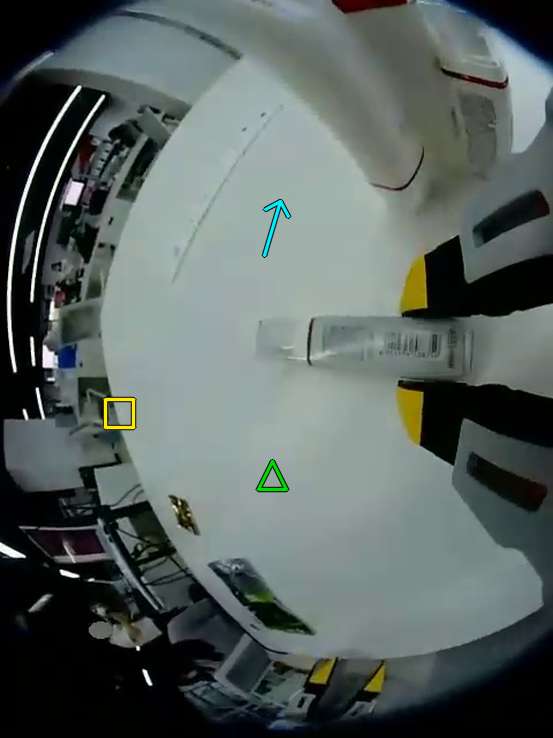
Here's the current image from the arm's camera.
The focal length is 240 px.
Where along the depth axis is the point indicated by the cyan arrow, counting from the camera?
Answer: 18.2 centimetres.
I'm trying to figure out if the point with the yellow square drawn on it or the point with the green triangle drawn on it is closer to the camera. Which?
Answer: The point with the green triangle drawn on it.
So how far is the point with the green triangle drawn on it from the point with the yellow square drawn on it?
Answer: 52.1 centimetres.
